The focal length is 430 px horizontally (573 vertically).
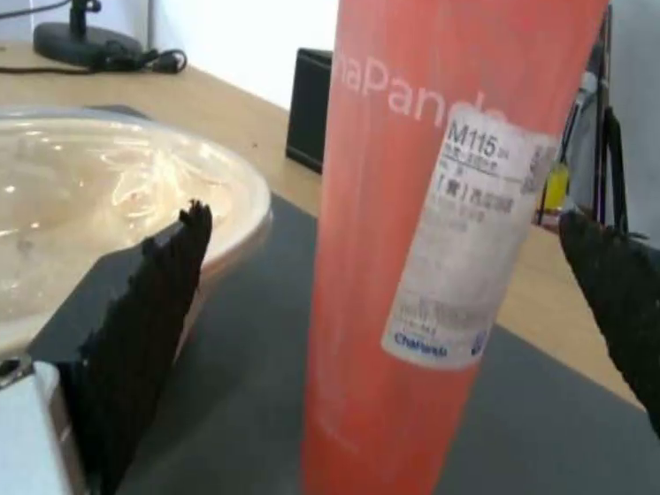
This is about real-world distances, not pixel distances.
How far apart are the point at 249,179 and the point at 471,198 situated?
13.7 centimetres

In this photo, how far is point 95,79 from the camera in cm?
59.8

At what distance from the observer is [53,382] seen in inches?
2.82

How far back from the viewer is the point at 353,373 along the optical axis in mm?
138

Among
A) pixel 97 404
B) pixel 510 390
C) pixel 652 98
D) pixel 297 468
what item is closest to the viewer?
pixel 97 404

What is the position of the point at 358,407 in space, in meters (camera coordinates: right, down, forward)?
(0.009, 0.039, 0.141)

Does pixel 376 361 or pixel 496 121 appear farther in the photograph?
pixel 376 361

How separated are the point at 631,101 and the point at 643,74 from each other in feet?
0.317

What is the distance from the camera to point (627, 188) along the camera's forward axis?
6.412ft

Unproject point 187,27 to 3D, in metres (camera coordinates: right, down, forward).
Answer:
(-0.253, -0.293, 0.762)

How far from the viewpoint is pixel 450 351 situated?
0.424 feet

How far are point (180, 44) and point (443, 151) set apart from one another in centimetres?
78.5

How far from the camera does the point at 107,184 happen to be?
0.233m

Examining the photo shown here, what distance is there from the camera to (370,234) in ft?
0.390

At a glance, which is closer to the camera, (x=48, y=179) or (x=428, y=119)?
(x=428, y=119)

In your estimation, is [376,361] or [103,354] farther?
[376,361]

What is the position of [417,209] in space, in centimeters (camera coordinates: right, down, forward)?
(2.3, -0.7, 11.1)

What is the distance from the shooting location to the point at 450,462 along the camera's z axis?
0.201 metres

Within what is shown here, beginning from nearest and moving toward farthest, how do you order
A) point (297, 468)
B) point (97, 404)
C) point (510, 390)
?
point (97, 404) → point (297, 468) → point (510, 390)

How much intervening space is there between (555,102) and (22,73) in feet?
2.123

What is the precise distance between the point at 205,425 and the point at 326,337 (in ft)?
0.261

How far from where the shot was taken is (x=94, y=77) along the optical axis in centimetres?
60.5

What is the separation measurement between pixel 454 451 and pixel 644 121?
2.212 metres
